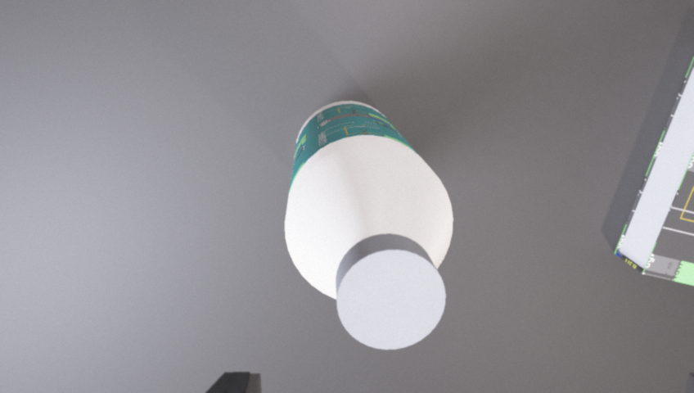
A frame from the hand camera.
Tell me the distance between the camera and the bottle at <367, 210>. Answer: 179 millimeters
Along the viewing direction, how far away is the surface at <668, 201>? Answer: 340 millimeters
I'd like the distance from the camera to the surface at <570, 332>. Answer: 392 millimeters
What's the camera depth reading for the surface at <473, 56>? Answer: 337 millimeters
